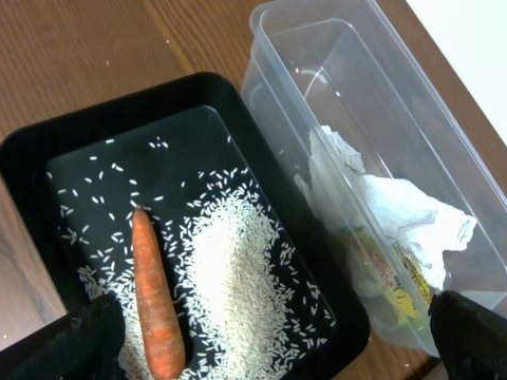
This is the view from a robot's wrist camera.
left or right from the jaws to the carrot near (163, 341) - Left.
lateral gap from the gripper to the tray near (172, 133) - Left 9.5 cm.
wrist frame vert delta from the gripper's centerline to the carrot near (163, 341) - Down 12.8 cm.
